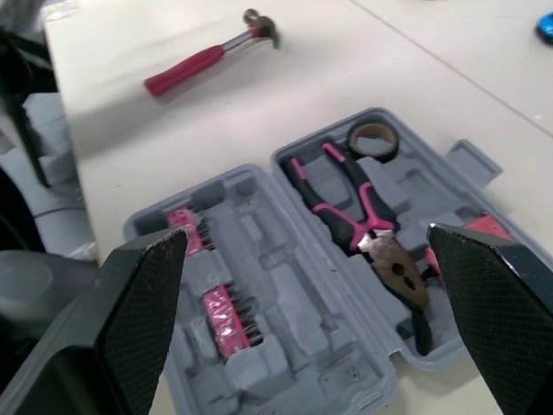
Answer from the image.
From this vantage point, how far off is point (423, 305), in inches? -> About 8.5in.
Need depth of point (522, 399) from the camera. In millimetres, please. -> About 64mm.
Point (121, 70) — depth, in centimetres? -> About 44.6cm.
